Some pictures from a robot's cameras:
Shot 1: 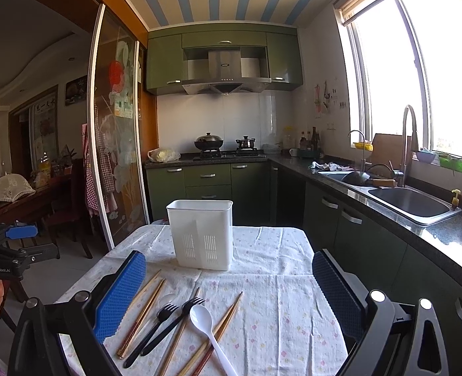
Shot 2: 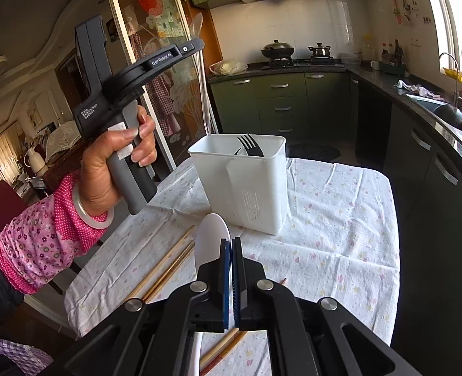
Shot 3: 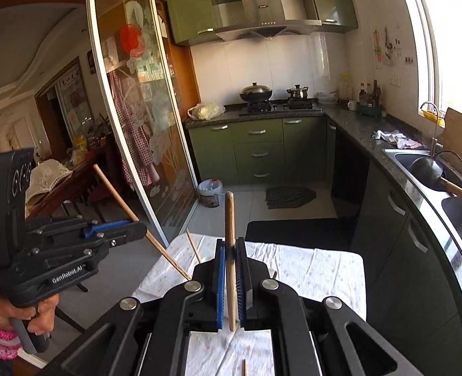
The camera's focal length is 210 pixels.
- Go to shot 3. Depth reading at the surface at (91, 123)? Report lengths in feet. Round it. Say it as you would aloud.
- Nine feet
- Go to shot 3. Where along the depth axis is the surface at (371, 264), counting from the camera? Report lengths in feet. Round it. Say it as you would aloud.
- Three feet
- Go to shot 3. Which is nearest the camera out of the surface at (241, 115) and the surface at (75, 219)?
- The surface at (75, 219)
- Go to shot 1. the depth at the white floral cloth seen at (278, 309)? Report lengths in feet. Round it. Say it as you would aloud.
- One foot
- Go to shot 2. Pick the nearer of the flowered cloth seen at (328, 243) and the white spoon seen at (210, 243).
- The white spoon
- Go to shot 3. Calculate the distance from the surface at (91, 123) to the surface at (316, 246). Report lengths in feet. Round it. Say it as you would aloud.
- Eleven feet
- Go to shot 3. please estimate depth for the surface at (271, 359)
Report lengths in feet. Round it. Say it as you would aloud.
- One foot
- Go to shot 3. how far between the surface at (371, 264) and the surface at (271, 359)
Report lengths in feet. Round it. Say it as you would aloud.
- Three feet
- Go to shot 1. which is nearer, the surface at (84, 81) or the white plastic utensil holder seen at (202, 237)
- The white plastic utensil holder seen at (202, 237)
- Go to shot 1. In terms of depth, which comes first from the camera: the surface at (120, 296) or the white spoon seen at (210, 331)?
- The surface at (120, 296)
